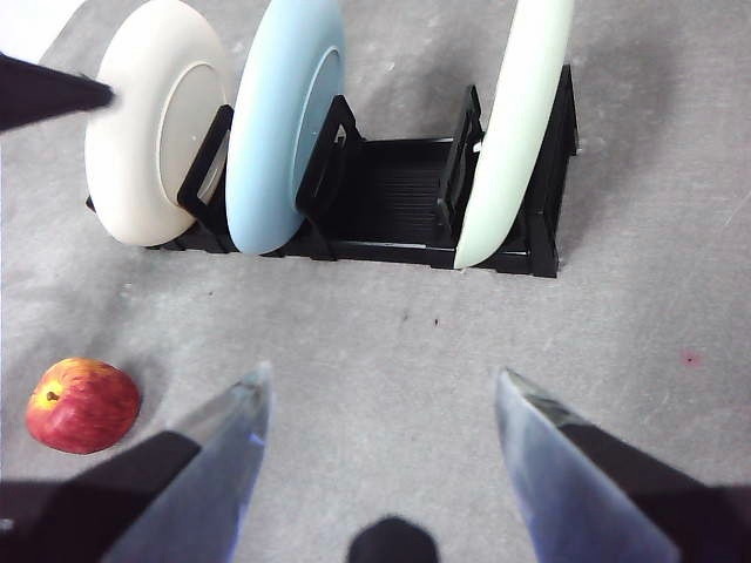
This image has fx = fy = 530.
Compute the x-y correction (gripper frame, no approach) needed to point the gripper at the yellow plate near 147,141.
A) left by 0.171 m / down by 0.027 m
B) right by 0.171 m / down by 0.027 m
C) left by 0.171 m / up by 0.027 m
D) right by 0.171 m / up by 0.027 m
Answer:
C) left by 0.171 m / up by 0.027 m
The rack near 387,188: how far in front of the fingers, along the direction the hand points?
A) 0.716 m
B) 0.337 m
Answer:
B) 0.337 m
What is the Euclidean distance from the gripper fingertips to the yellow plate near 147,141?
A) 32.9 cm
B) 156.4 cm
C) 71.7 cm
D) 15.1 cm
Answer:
A) 32.9 cm
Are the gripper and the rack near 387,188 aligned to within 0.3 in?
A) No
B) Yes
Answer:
A) No
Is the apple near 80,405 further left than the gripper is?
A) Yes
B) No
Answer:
A) Yes
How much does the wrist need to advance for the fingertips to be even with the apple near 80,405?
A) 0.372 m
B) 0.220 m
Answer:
B) 0.220 m
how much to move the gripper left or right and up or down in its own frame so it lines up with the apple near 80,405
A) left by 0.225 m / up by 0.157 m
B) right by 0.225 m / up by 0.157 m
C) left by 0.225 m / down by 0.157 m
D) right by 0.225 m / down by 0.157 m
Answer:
C) left by 0.225 m / down by 0.157 m
